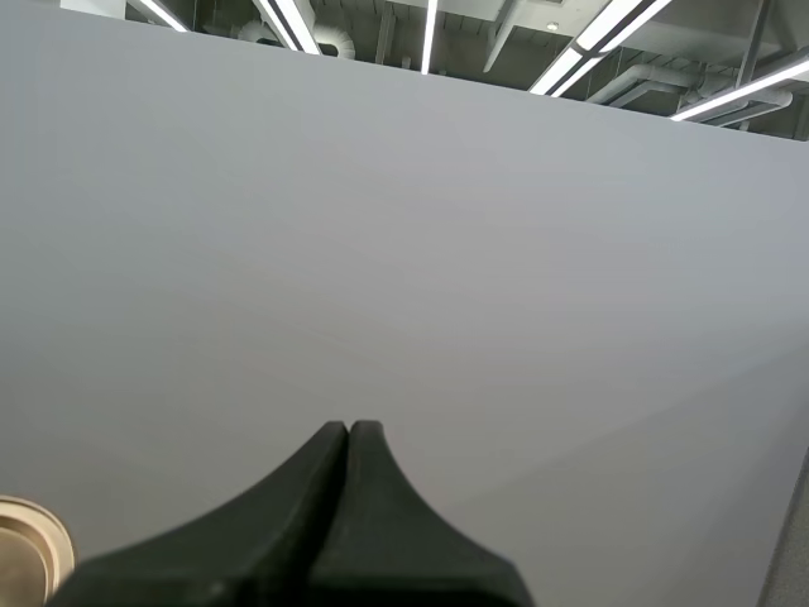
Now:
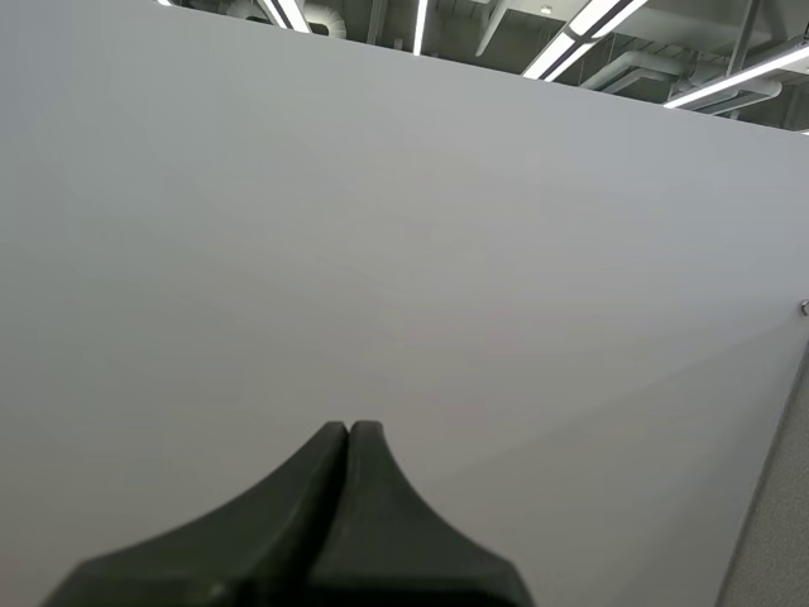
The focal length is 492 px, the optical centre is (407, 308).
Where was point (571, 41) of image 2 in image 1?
[579, 56]
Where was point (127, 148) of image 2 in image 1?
[132, 171]
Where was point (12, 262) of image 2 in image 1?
[19, 285]
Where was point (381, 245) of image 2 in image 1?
[386, 264]
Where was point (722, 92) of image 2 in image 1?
[731, 104]
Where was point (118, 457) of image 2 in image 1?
[123, 480]
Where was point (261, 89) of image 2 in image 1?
[264, 110]
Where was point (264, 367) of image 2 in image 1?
[270, 388]
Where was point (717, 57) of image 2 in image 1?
[725, 68]
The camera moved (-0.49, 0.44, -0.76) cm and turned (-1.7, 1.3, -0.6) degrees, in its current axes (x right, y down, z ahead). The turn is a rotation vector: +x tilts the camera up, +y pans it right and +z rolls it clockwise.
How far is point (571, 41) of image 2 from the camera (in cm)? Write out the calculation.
Same point in image 1: (579, 56)
Lens distortion: small
Without the rotation = (579, 56) rotated by (1.7, -1.3, 0.6) degrees = (572, 41)
Shift in x = 572 − 571 = 1 px, too small to triangulate
Estimated depth ≈ 266.4 cm
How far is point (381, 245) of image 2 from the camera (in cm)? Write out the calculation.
Same point in image 1: (386, 264)
Lens distortion: small
Without the rotation = (386, 264) rotated by (1.7, -1.3, 0.6) degrees = (375, 249)
Shift in x = 375 − 381 = -6 px, too small to triangulate
Estimated depth ≈ 47.4 cm
